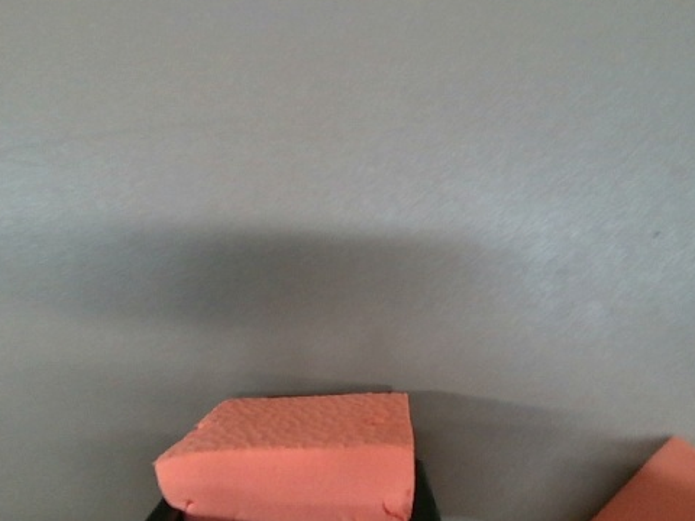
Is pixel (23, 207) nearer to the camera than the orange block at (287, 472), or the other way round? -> orange block at (287, 472)
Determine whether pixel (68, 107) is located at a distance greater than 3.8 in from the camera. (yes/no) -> yes
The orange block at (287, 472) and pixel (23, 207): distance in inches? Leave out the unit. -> 5.9
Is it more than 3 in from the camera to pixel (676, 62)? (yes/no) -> yes
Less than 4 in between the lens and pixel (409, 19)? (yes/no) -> no
